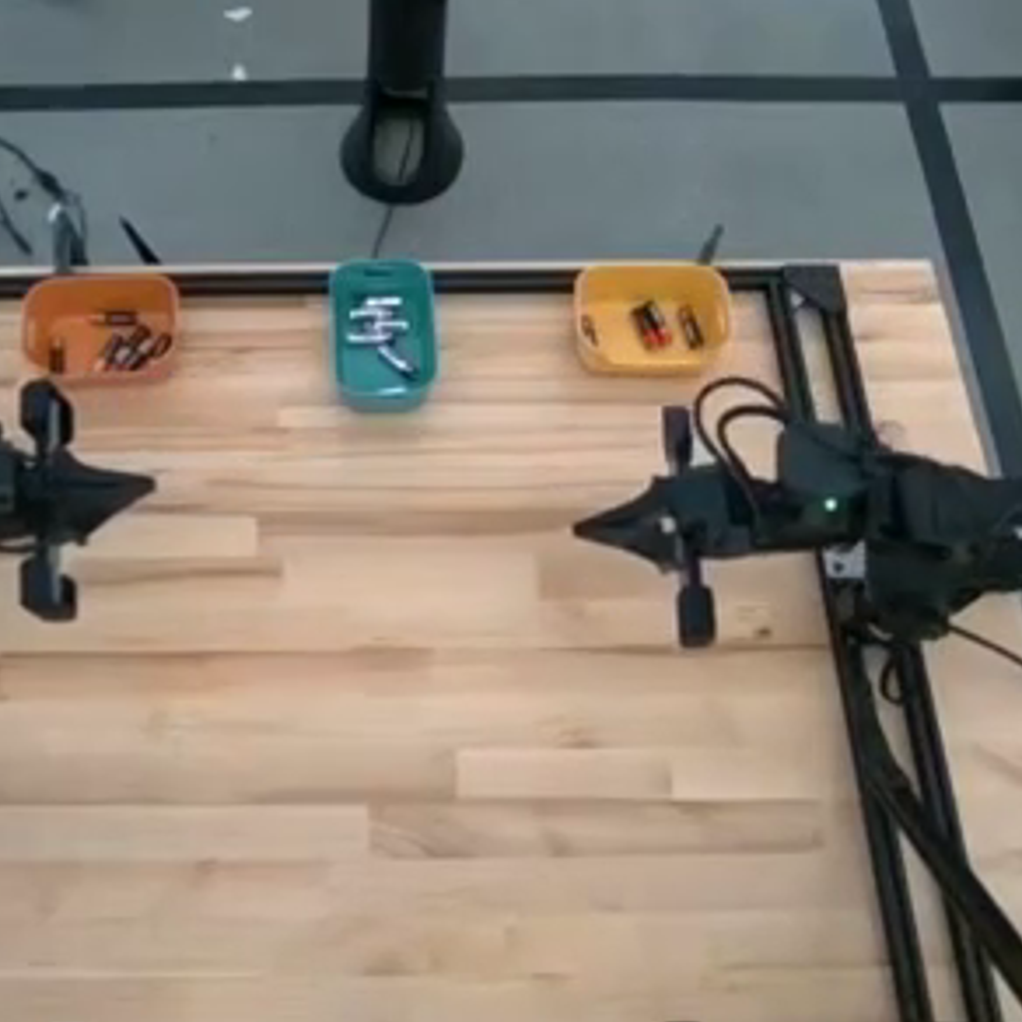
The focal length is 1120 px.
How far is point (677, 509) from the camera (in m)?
0.882
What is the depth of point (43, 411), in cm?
87.5
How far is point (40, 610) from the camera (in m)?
0.832
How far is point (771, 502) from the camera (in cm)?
84.1
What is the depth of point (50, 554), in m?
0.859
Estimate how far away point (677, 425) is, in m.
0.876
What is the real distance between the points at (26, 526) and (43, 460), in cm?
5.6
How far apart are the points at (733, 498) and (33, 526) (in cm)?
52.3
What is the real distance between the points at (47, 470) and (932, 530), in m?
0.667
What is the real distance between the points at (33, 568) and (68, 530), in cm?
4.2
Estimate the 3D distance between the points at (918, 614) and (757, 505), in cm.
19.3
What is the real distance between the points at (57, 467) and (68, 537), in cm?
5.4
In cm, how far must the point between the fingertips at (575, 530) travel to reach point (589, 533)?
1.4
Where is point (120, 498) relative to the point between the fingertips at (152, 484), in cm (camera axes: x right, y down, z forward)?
-2.2, 1.0, -1.0
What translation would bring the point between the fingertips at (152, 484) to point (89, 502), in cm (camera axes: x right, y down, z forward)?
-4.6, 1.3, -1.4
